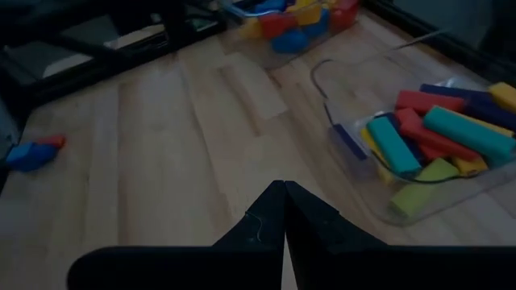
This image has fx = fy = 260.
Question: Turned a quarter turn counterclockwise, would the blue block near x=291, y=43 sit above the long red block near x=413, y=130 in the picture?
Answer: No.

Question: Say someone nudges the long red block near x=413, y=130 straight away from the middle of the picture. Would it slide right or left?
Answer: Right.

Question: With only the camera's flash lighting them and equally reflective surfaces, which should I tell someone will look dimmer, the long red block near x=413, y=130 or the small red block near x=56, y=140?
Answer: The small red block.

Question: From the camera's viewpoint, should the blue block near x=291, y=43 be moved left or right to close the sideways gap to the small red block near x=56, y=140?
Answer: Left.

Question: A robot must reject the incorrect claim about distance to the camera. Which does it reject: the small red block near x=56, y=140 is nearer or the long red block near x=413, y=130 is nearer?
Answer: The small red block is nearer.

